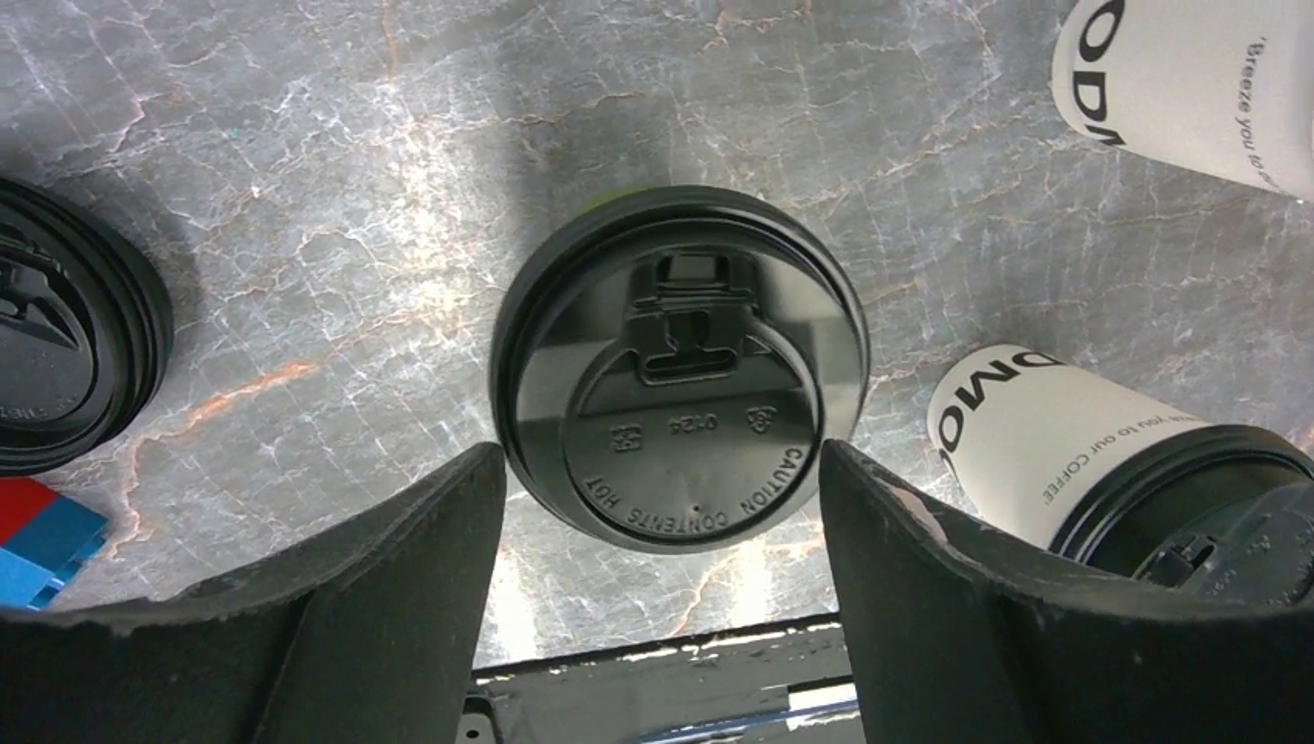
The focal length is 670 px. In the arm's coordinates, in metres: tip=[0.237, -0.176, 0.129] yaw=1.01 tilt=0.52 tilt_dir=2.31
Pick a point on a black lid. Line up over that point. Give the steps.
Black lid: pixel (677, 380)
Where the gripper would land: (658, 457)
Error right in the image ≈ 0.003 m
Error up in the image ≈ 0.021 m
Image right, in the arm's axes = (cos(yaw), sin(yaw)) = (cos(1.01), sin(1.01)) = (0.532, 0.847)
Image up, in the arm's axes = (-sin(yaw), cos(yaw)) = (-0.847, 0.532)
Move = error right × image right + error up × image up = 0.003 × (0.532, 0.847) + 0.021 × (-0.847, 0.532) = (-0.016, 0.014) m
Target = tip + move = (0.237, -0.176) + (-0.016, 0.014) = (0.221, -0.162) m
Distance to move = √((-0.016)² + 0.014²) = 0.021 m
Lined up already (within 0.02 m)? 0.021 ≥ 0.02, so no
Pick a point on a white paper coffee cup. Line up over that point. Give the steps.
White paper coffee cup: pixel (1184, 73)
Where the gripper would land: (658, 457)
Error right in the image ≈ 0.159 m
Error up in the image ≈ 0.081 m
Image right, in the arm's axes = (cos(yaw), sin(yaw)) = (cos(1.01), sin(1.01)) = (0.532, 0.847)
Image up, in the arm's axes = (-sin(yaw), cos(yaw)) = (-0.847, 0.532)
Move = error right × image right + error up × image up = 0.159 × (0.532, 0.847) + 0.081 × (-0.847, 0.532) = (0.016, 0.178) m
Target = tip + move = (0.237, -0.176) + (0.016, 0.178) = (0.253, 0.002) m
Distance to move = √(0.016² + 0.178²) = 0.179 m
Lined up already (within 0.02 m)? 0.179 ≥ 0.02, so no
